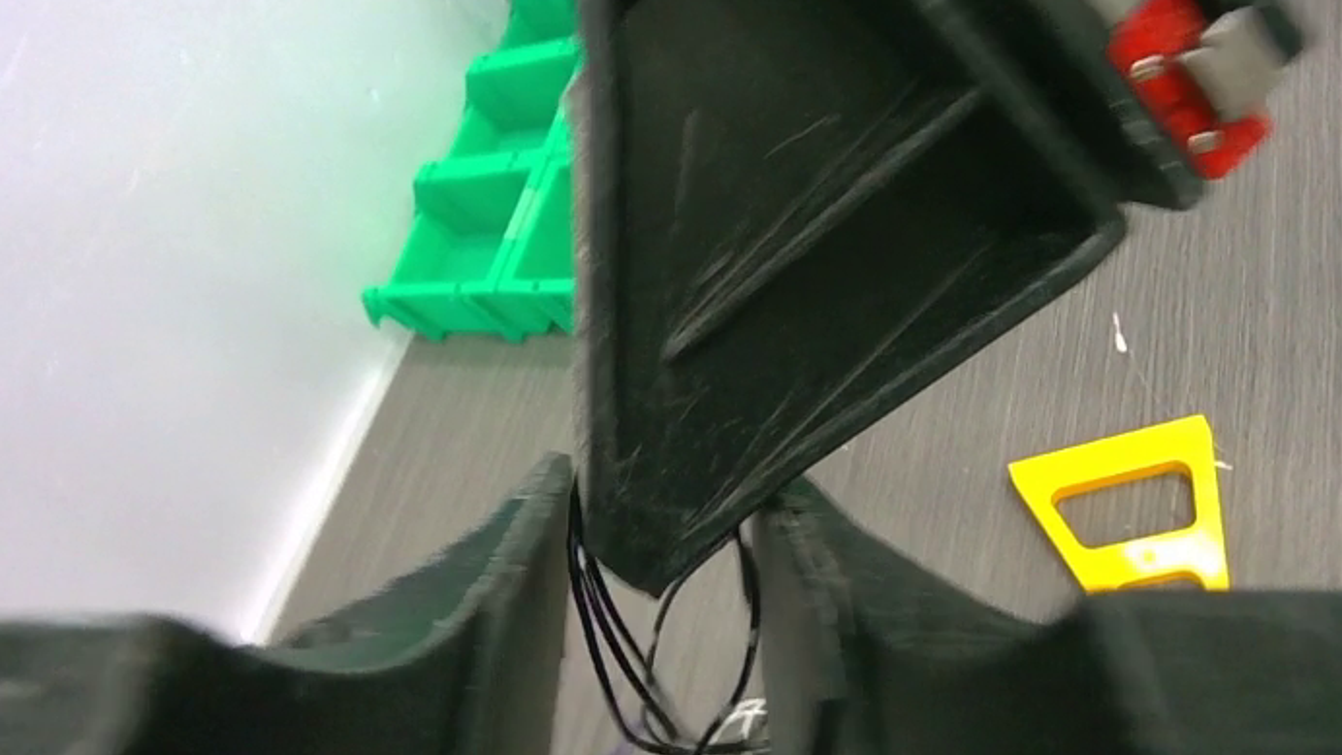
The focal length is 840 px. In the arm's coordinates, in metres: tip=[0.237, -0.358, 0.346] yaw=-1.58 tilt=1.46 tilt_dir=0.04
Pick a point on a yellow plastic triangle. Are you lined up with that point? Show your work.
Yellow plastic triangle: pixel (1172, 447)
Spot straight below the gripper: (989, 750)
Error right in the picture ≈ 0.116 m
Error up in the picture ≈ 0.126 m
Picture right, in the arm's axes = (cos(yaw), sin(yaw)) = (cos(-1.58), sin(-1.58)) = (-0.009, -1.000)
Picture up, in the arm's axes = (-sin(yaw), cos(yaw)) = (1.000, -0.009)
Move = error right · picture right + error up · picture up = 0.116 · (-0.009, -1.000) + 0.126 · (1.000, -0.009) = (0.125, -0.117) m
Target = tip + move = (0.237, -0.358) + (0.125, -0.117) = (0.362, -0.475) m
Length of the move = √(0.125² + (-0.117)²) = 0.171 m
Lined up (within 0.02 m)? 0.171 ≥ 0.02, so no
